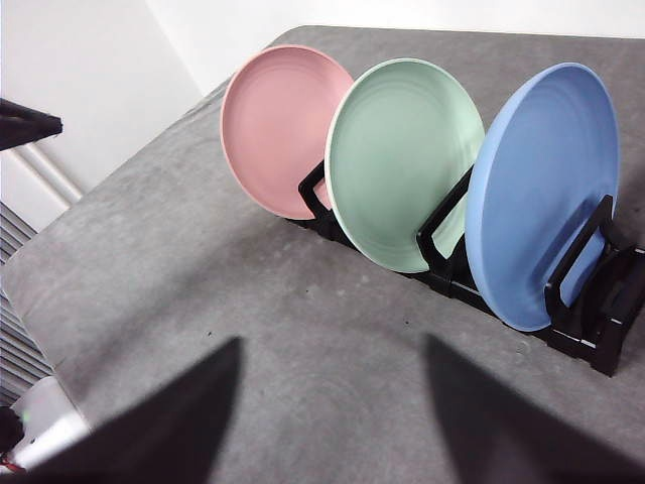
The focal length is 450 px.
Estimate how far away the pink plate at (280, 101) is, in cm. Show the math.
True span: about 18.4 cm
Edges: (255, 199), (300, 47)
Apparent span = sqrt((300 - 255)^2 + (199 - 47)^2) = 159 px
Distance = focal length * true span / apparent span = 450 * 18.4 / 159 = 52.1 cm
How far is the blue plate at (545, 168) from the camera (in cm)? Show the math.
True span: about 18.8 cm
Edges: (483, 296), (597, 76)
Apparent span = sqrt((597 - 483)^2 + (296 - 76)^2) = 248 px
Distance = focal length * true span / apparent span = 450 * 18.8 / 248 = 34.1 cm
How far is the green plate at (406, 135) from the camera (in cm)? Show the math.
True span: about 19.0 cm
Edges: (357, 247), (435, 66)
Apparent span = sqrt((435 - 357)^2 + (247 - 66)^2) = 197 px
Distance = focal length * true span / apparent span = 450 * 19.0 / 197 = 43.4 cm
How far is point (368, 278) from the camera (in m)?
0.493
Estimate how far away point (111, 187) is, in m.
0.831
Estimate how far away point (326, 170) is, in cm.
38.2
